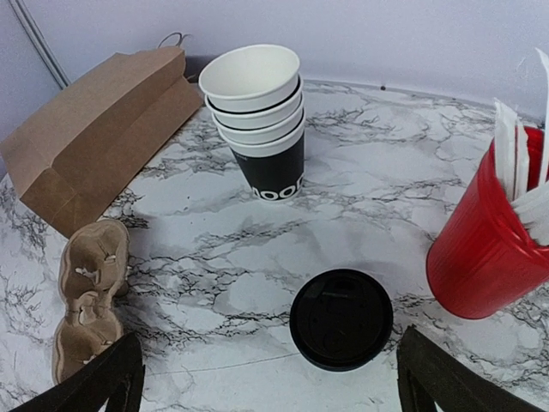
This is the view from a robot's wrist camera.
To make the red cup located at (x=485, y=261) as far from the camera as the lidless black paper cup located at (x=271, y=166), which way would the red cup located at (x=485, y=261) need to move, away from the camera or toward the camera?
away from the camera
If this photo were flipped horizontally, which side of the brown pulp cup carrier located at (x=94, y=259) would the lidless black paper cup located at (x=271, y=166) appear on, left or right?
left
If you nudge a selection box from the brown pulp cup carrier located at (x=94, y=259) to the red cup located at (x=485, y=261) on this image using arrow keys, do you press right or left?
right
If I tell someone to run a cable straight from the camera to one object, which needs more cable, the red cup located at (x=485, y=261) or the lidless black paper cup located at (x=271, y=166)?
the lidless black paper cup
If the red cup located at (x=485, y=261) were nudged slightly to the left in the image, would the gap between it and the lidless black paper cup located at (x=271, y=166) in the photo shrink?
yes
